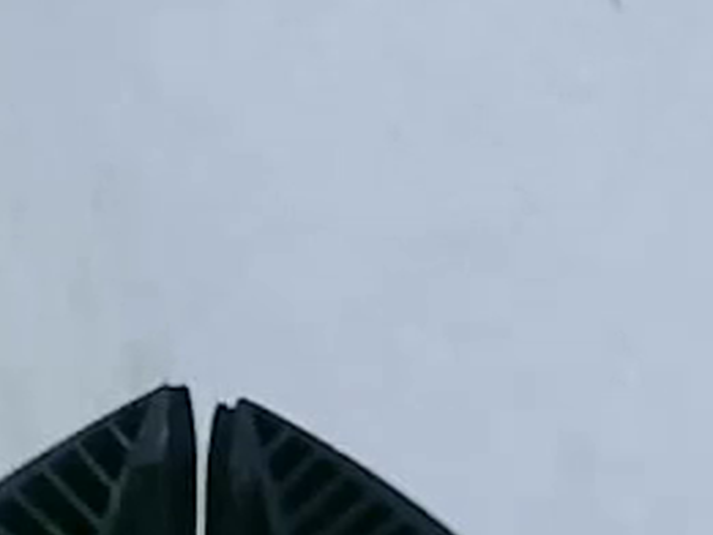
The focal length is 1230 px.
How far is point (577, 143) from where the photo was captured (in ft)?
0.96

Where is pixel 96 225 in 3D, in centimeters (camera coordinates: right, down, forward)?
(-5.7, -0.9, 26.8)

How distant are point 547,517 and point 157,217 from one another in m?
0.10

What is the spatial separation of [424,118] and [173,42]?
6.2 centimetres

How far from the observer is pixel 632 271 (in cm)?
28.1

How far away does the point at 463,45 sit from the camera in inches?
11.80

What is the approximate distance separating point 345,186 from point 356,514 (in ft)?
0.56

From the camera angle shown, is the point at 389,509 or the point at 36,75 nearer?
the point at 389,509

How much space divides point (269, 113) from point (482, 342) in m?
0.07

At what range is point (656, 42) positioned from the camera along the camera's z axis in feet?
1.01

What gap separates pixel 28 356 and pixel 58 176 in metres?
0.04

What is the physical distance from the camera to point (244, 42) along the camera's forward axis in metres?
0.29

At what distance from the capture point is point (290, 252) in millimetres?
272

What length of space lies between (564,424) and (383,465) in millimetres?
40

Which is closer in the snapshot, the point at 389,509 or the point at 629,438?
the point at 389,509

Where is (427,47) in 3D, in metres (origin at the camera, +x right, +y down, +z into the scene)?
(0.017, -0.053, 0.298)

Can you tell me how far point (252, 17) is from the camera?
11.64 inches

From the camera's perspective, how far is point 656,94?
30.1cm

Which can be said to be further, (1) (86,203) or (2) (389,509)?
(1) (86,203)

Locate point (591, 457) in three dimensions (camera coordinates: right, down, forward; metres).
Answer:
(0.049, 0.040, 0.262)

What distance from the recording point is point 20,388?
0.25 meters
